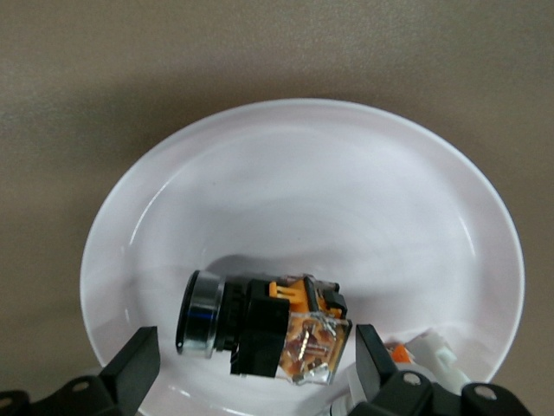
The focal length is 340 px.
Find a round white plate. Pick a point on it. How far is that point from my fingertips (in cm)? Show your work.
Where the fingertips would meet: at (256, 331), depth ~ 16.4 cm
Round white plate: at (338, 191), depth ~ 13.6 cm
Forward = object depth - fingertip depth = 13.6 - 16.4 = -2.8 cm
Right of the fingertips ~ 3.5 cm
Down from the fingertips ~ -6.7 cm
Straight-line distance = sqrt(forward**2 + right**2 + down**2) = sqrt((-2.8)**2 + 3.5**2 + (-6.7)**2) = 8.1 cm
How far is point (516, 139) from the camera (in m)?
0.132
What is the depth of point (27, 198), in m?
0.143
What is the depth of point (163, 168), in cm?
12.8
